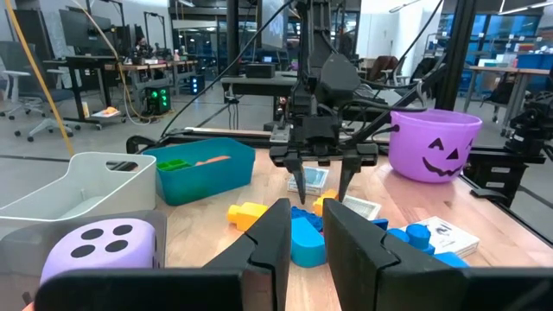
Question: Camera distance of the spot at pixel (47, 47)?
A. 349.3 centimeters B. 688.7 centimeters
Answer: A. 349.3 centimeters

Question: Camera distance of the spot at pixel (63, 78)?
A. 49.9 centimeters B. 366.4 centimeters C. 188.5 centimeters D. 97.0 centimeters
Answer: B. 366.4 centimeters

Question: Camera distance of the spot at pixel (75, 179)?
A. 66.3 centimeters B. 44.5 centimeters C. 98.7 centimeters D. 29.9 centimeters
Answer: B. 44.5 centimeters

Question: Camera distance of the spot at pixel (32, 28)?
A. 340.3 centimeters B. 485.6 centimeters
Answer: A. 340.3 centimeters

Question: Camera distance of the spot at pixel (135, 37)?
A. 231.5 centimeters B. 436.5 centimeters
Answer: B. 436.5 centimeters

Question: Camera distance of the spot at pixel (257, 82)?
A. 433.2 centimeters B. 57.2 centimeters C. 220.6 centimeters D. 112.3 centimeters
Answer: D. 112.3 centimeters

